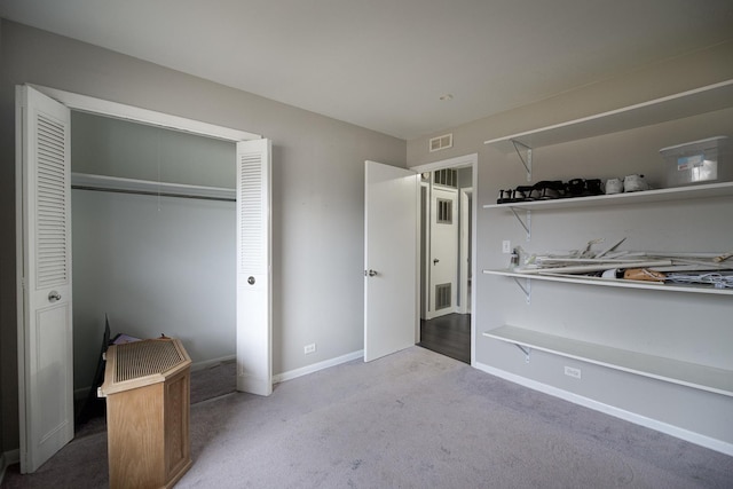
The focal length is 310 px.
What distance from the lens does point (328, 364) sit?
3146 mm

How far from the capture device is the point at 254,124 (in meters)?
2.66

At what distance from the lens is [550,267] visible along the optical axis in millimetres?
2348

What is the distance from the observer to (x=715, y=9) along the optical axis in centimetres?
161

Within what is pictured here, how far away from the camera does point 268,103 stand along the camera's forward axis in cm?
273

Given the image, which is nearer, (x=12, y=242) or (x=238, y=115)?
(x=12, y=242)

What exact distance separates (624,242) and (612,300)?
1.45 ft

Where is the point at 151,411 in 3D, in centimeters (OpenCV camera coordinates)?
(-106, 83, 152)

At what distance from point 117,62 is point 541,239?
3439 mm

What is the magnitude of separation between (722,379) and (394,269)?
8.14ft

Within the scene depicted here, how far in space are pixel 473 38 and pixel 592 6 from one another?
588mm

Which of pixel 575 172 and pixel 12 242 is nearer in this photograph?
pixel 12 242

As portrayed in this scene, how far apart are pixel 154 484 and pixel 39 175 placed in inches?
70.0

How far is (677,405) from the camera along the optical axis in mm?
2020

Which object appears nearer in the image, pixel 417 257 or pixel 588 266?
pixel 588 266

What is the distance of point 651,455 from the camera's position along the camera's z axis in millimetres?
1849

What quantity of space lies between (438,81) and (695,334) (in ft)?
8.02

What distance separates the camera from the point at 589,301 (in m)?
2.39

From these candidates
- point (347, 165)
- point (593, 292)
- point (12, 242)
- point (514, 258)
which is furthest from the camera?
point (347, 165)

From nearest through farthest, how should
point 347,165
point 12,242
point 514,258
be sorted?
point 12,242, point 514,258, point 347,165

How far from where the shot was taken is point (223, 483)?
64.0 inches

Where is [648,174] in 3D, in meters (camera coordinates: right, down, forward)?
(1.95, -0.48, 2.12)

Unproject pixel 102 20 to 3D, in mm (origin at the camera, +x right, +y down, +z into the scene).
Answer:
(-1491, -1268, 1734)
